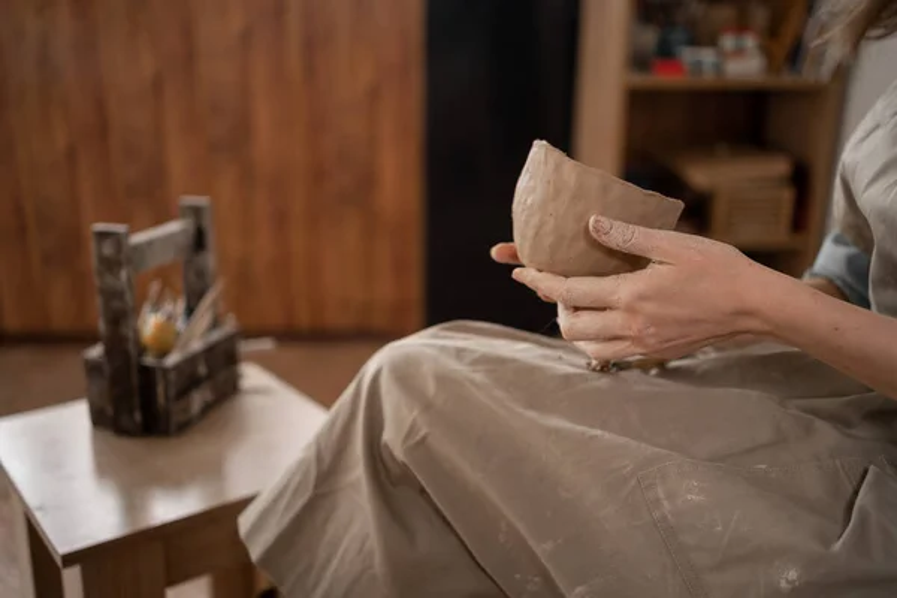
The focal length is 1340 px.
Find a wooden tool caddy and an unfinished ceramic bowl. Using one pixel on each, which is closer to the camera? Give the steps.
Wooden tool caddy: pixel (117, 350), depth ≈ 130.5 cm
Unfinished ceramic bowl: pixel (571, 210), depth ≈ 99.7 cm
Compare the depths: 99.7 < 130.5
Closer to the camera: unfinished ceramic bowl
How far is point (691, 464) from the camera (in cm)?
94.5
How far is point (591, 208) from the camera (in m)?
0.993
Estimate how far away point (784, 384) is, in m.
1.058
